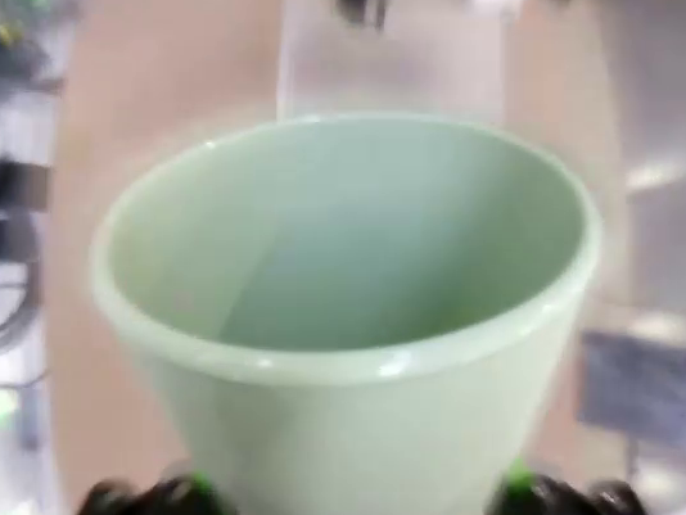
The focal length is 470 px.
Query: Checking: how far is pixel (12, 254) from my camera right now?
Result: ~20.1 in.
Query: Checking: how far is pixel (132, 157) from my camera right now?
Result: ~17.4 in.
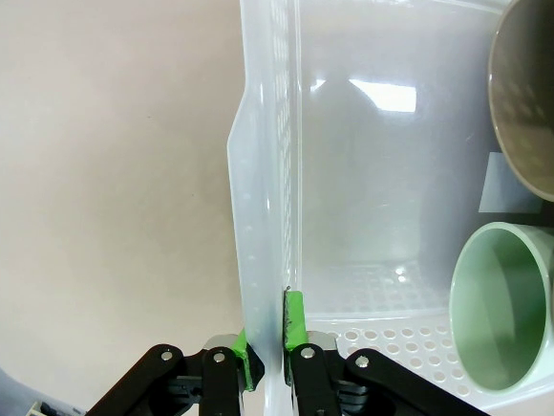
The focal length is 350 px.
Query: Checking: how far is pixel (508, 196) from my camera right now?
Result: ~7.4 in.
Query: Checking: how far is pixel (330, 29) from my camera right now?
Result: ~6.2 in.
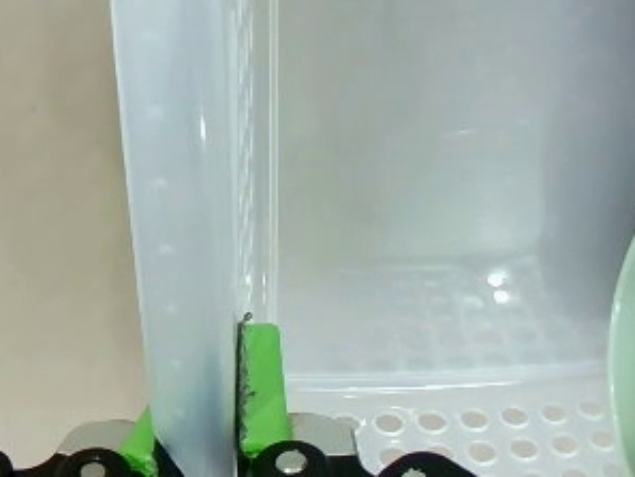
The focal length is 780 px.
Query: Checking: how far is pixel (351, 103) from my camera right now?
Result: ~7.7 in.
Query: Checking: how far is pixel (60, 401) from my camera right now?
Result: ~9.8 in.
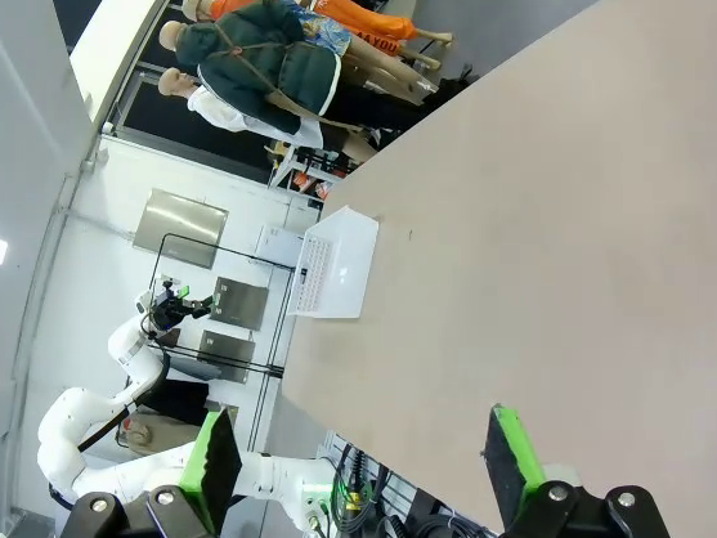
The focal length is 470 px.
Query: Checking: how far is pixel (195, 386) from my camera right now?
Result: ~153.3 in.
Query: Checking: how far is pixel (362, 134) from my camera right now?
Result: ~109.7 in.
